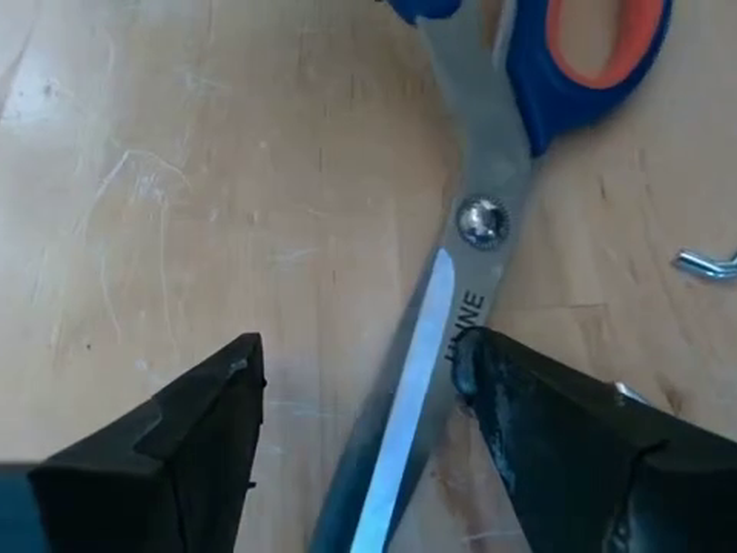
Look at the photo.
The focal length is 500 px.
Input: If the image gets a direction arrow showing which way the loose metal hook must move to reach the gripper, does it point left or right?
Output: left
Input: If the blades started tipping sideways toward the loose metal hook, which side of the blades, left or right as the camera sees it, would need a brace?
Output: right
